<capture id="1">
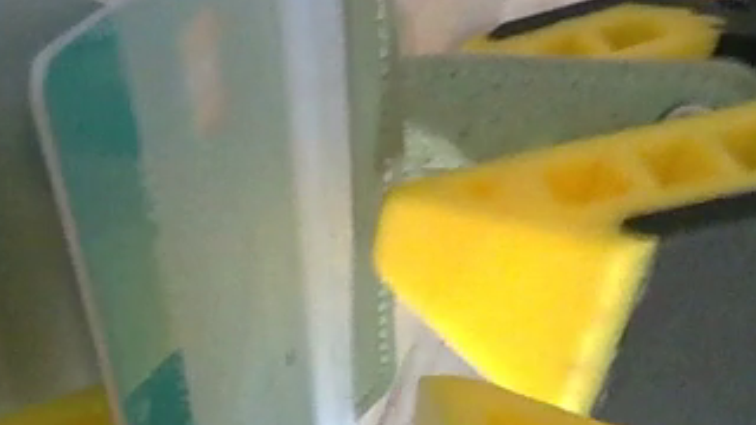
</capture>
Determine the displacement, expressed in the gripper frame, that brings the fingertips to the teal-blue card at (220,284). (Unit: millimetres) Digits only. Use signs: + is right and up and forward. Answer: (-8, +9, +11)
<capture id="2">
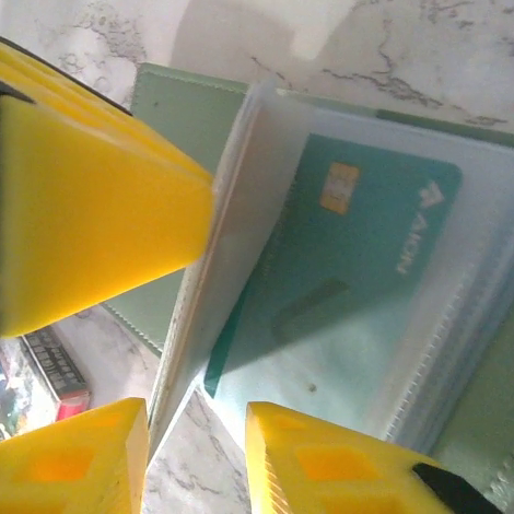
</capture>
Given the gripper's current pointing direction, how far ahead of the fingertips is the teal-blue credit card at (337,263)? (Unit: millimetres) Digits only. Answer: 24
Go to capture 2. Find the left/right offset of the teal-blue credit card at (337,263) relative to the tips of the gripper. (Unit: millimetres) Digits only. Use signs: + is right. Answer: +33
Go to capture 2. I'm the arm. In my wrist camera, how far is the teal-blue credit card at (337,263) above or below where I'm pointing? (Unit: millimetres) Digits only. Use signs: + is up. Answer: +27
